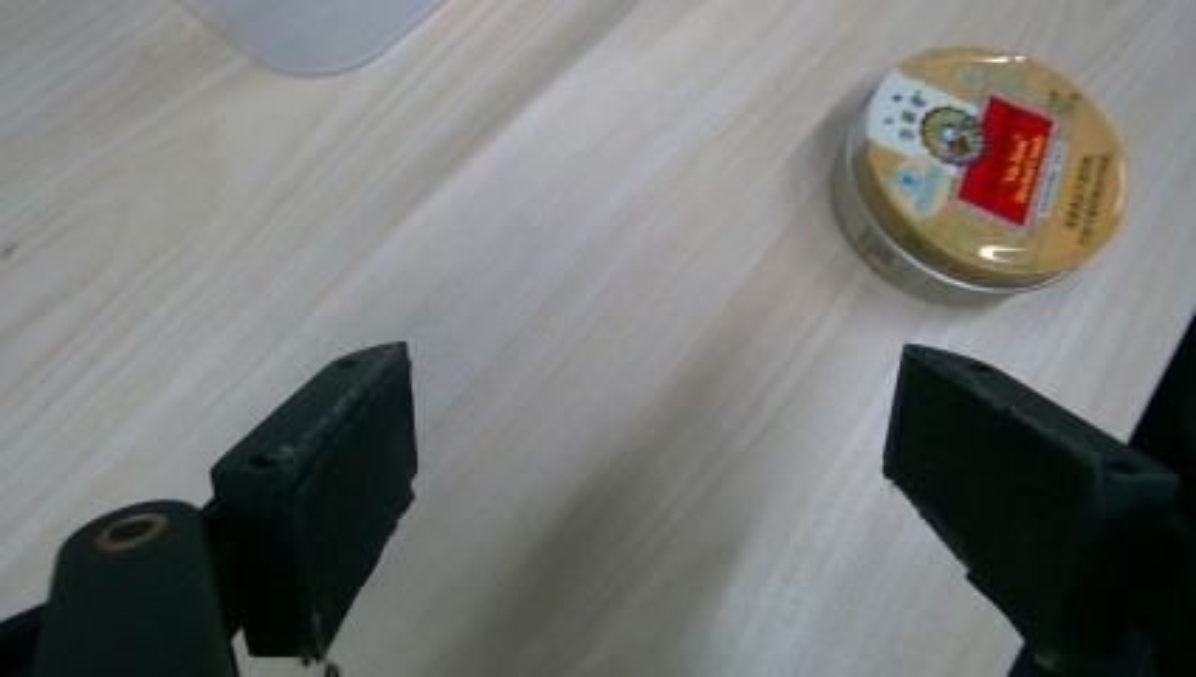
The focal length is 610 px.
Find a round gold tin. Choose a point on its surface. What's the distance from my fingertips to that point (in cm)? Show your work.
Where the fingertips would meet: at (650, 379), depth ≈ 11.4 cm
Round gold tin: at (983, 176), depth ≈ 15.6 cm
Ahead = object depth - fingertip depth = 15.6 - 11.4 = 4.2 cm
Right of the fingertips ≈ 8.9 cm
Down from the fingertips ≈ -4.9 cm
Distance = √(ahead² + right² + down²) = √(4.2² + 8.9² + (-4.9)²) = 11.0 cm
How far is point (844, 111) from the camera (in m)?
0.19
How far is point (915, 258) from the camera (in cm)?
15.6
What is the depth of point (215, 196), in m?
0.17
